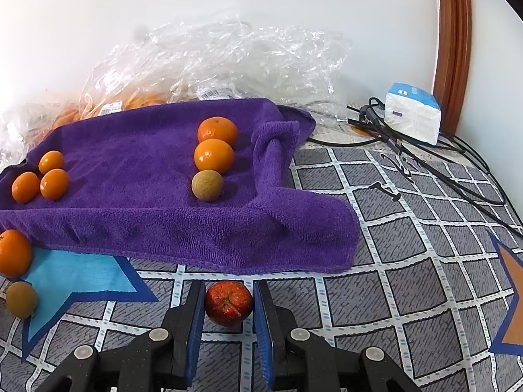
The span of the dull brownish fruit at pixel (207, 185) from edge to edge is 1 inch.
